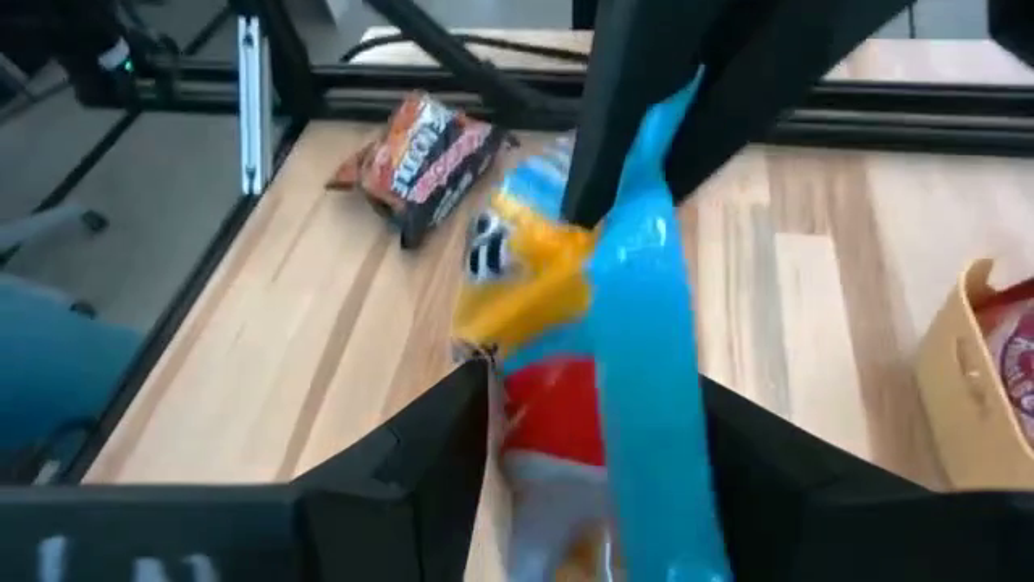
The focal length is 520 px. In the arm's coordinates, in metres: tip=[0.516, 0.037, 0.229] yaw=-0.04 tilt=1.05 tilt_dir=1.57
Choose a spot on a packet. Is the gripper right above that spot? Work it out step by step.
Packet: at (414, 170)
Going straight down, the gripper lands at: (573, 383)
Gap right in the image ≈ -0.112 m
Gap up in the image ≈ 0.292 m
Image right, in the arm's axes = (cos(yaw), sin(yaw)) = (cos(-0.04), sin(-0.04)) = (0.999, -0.040)
Image up, in the arm's axes = (-sin(yaw), cos(yaw)) = (0.040, 0.999)
Move = gap right × image right + gap up × image up = -0.112 × (0.999, -0.040) + 0.292 × (0.040, 0.999) = (-0.100, 0.296) m
Target = tip + move = (0.516, 0.037) + (-0.100, 0.296) = (0.416, 0.333) m
Length of the move = √((-0.100)² + 0.296²) = 0.312 m
Lined up (within 0.02 m)? 0.312 ≥ 0.02, so no
